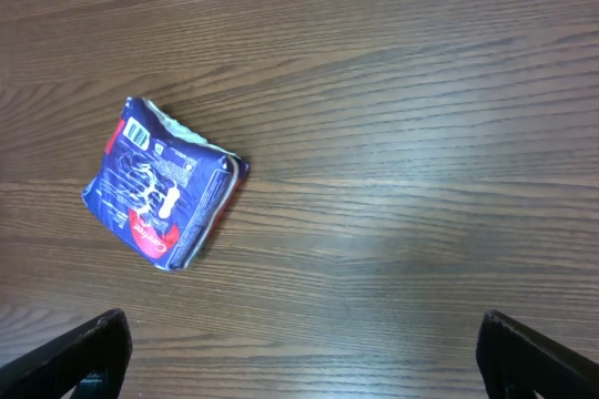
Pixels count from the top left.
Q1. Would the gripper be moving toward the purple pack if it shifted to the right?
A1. No

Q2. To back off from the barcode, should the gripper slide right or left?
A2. right

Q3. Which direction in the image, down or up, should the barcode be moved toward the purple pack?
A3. down

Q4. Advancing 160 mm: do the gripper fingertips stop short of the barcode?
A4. Yes

